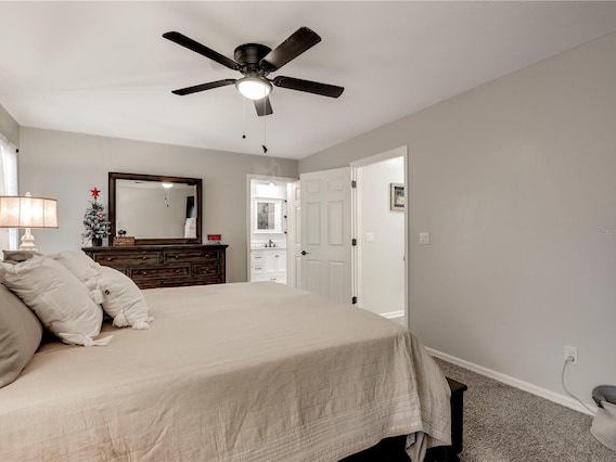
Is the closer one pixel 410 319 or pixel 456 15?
pixel 456 15

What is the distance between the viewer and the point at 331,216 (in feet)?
14.4

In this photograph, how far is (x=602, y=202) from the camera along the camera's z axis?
2.12 meters

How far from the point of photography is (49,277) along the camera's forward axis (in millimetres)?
1279

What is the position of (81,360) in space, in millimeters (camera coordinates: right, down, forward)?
(-810, 463, 1097)

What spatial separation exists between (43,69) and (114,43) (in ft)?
2.59

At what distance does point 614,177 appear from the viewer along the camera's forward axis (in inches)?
81.7

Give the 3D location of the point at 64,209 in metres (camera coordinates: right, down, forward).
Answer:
(-2.96, -0.26, 3.72)

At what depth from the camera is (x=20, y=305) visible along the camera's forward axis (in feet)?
3.69

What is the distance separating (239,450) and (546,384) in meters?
2.37

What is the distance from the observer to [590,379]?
2.16 m

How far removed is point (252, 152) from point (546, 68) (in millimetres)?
3602

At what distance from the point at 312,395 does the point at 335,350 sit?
0.64ft

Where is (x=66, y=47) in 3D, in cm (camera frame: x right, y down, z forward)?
(-161, -123, 204)

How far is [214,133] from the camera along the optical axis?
12.9ft

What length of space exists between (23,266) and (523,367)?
3188mm

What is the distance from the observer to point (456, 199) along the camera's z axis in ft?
9.81

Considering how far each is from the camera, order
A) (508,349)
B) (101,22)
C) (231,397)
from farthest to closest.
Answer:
1. (508,349)
2. (101,22)
3. (231,397)

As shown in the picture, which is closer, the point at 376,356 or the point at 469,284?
the point at 376,356

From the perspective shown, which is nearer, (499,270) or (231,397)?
(231,397)

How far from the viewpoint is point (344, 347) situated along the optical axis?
1367 millimetres

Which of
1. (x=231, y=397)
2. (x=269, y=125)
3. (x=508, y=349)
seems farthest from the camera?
(x=269, y=125)

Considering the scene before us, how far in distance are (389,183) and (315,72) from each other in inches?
94.7
